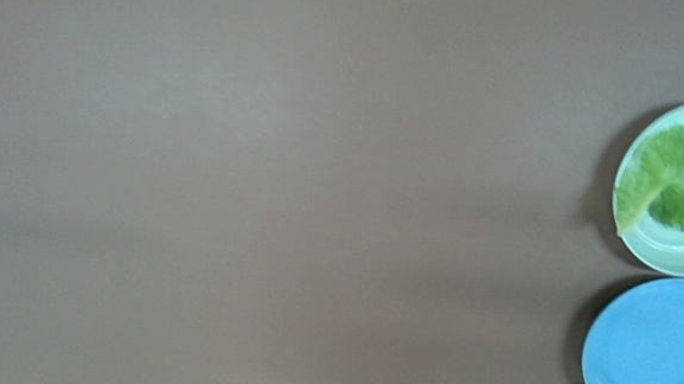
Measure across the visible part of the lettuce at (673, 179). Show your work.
Physical span ≈ 11.7 cm
Edges: (673, 127), (673, 228)
Span in pixels = 228 − 127 = 101 px
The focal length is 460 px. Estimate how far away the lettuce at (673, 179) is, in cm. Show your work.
Distance from the camera = focal length × physical span / span in pixels = 460 × 11.7 / 101 = 53.3 cm
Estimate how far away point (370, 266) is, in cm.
57.0
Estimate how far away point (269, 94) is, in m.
0.530
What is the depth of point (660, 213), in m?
0.539
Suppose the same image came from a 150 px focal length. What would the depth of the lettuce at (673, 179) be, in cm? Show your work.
Distance from the camera = focal length × physical span / span in pixels = 150 × 11.7 / 101 = 17.4 cm
